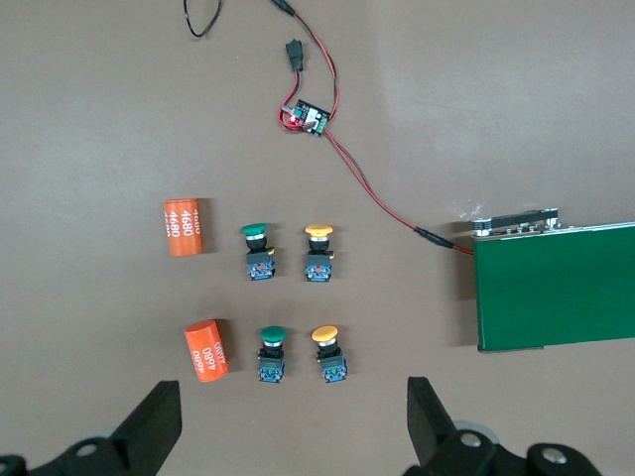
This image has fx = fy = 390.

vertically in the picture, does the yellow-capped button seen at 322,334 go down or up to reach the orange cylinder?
Up.
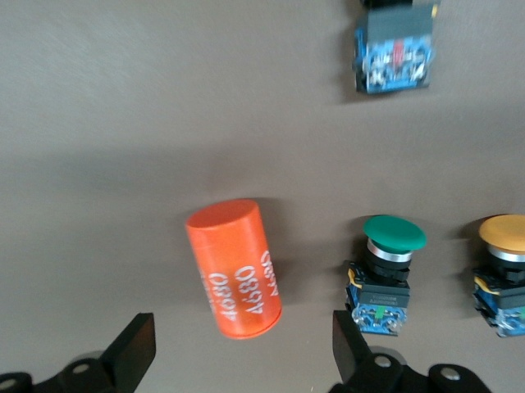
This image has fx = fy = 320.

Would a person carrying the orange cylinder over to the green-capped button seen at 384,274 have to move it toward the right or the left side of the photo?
Right.
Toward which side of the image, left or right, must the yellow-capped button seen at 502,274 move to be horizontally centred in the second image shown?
Left.
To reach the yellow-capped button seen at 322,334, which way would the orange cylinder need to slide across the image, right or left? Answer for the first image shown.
Right.
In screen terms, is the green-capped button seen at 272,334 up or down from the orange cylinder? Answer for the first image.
Down.
